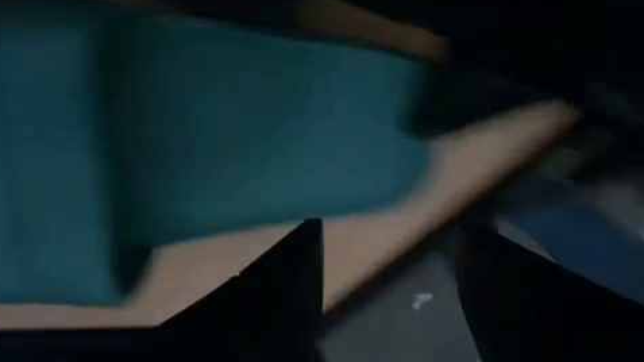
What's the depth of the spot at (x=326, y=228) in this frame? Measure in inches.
10 inches
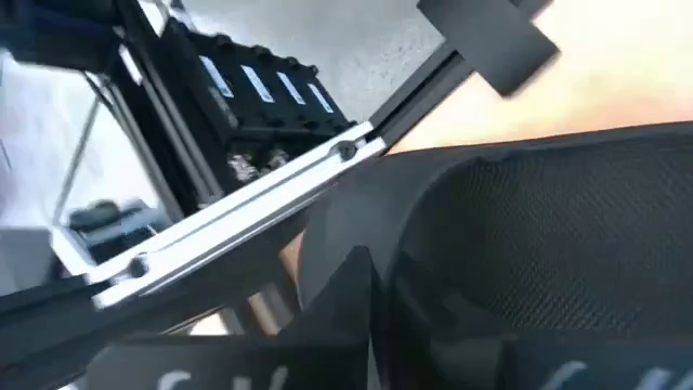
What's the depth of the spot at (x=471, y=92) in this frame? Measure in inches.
6 inches
